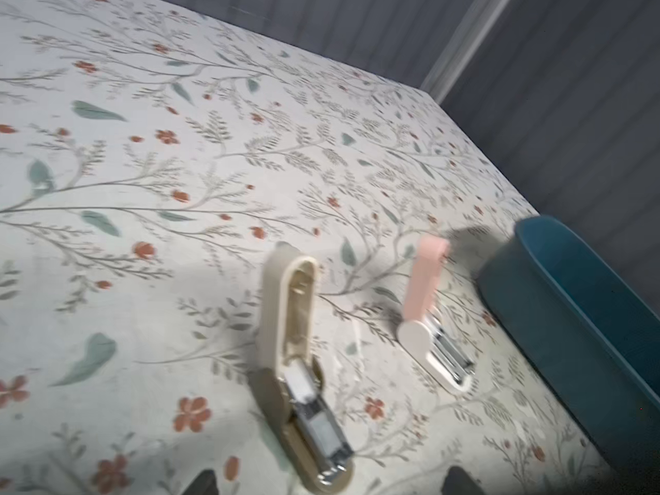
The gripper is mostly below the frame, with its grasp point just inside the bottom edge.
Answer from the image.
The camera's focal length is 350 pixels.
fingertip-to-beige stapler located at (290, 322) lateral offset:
17 millimeters to the left
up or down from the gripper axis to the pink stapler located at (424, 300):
down
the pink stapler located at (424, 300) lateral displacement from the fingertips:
65 millimeters to the right
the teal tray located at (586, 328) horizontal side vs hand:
right
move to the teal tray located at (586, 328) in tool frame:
205 millimeters to the right / 62 millimeters down / 169 millimeters forward
